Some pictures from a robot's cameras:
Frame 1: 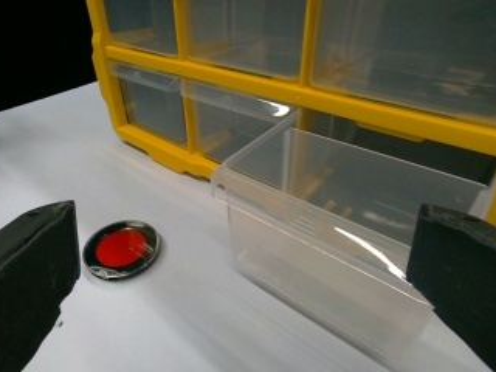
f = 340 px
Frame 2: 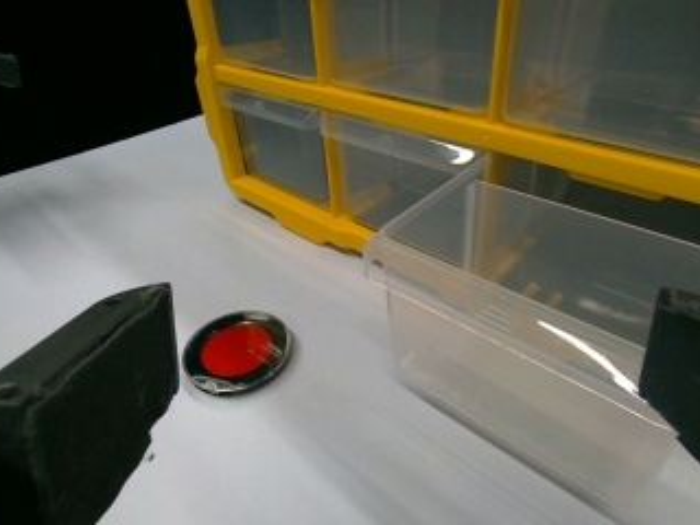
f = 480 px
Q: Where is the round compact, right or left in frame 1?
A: left
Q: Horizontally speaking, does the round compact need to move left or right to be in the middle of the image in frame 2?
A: right
